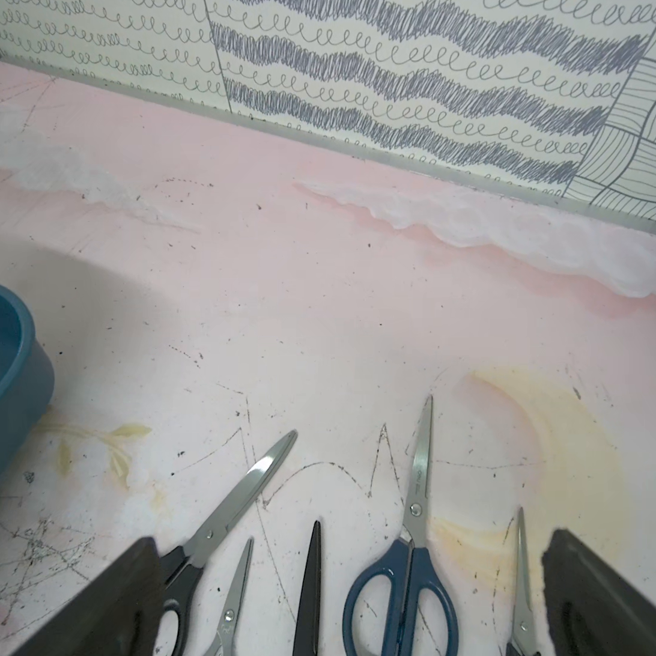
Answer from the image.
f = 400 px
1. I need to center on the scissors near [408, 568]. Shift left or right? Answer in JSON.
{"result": "right"}
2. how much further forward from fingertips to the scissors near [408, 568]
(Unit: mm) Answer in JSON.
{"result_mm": 102}
